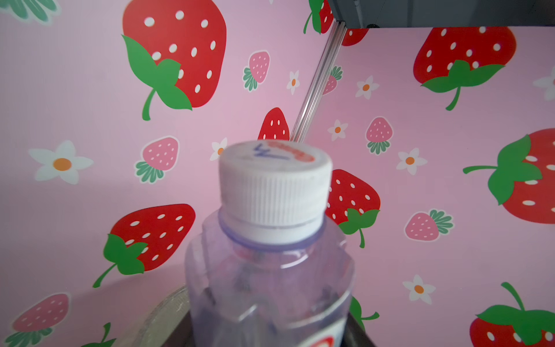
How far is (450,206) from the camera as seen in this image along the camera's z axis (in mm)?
451

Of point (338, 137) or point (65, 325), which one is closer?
point (65, 325)

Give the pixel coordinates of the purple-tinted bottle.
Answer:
[270, 285]

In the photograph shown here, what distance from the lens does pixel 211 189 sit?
0.516 meters

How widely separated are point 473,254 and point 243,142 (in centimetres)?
57.6

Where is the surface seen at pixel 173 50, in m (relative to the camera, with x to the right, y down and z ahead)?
(-0.164, -0.209, 0.329)

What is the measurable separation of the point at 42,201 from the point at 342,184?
2.104ft

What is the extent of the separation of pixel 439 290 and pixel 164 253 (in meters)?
0.669

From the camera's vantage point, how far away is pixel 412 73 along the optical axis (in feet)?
1.663

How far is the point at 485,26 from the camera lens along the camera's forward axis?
432mm

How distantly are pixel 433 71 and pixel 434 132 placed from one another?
141mm

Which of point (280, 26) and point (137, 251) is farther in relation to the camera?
point (280, 26)

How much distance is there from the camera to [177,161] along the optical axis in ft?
1.357

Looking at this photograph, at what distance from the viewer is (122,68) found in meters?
0.293

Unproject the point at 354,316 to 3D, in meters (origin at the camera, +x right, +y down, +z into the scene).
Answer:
(0.248, 0.364, 0.563)

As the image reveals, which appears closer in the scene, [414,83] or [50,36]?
[50,36]

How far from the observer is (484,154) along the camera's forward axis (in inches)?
16.69

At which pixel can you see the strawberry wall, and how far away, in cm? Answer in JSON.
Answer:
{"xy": [90, 105], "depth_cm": 28.2}

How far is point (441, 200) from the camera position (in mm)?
462
